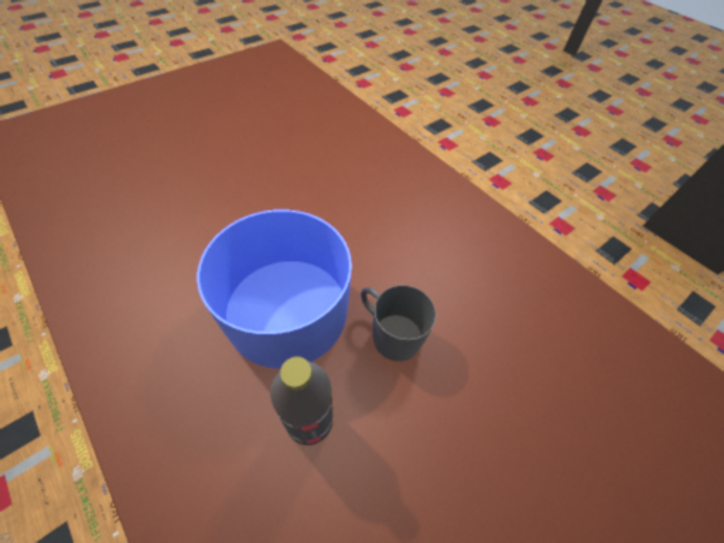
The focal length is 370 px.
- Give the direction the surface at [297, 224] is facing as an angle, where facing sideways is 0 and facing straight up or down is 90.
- around 1°
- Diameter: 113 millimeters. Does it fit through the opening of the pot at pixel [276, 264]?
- yep
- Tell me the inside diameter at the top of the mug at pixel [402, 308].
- around 87 millimeters
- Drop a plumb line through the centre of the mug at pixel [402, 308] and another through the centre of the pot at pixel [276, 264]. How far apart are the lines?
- around 189 millimeters
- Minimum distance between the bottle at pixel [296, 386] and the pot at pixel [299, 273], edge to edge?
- around 43 millimeters
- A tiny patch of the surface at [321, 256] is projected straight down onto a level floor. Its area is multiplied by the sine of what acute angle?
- around 2°
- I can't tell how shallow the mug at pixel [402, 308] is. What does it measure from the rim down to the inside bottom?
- around 88 millimeters
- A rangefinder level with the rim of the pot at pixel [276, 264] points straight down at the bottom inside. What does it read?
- around 127 millimeters
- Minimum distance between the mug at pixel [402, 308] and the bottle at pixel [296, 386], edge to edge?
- around 106 millimeters
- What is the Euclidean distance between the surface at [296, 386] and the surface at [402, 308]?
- around 287 millimeters
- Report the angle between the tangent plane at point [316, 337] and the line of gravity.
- around 2°
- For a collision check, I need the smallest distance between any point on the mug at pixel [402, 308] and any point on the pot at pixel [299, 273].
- around 19 millimeters
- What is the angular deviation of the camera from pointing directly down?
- around 35°
